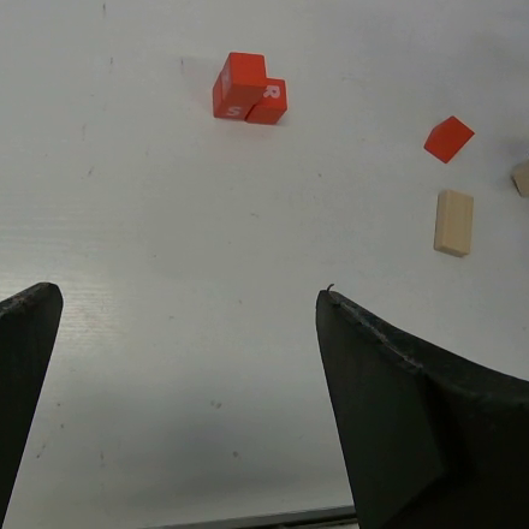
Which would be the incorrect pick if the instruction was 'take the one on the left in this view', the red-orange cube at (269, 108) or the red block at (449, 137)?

the red block

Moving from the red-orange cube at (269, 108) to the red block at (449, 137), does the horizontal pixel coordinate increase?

yes

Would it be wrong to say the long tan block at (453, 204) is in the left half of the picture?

yes

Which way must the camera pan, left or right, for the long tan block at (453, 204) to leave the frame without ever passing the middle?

left

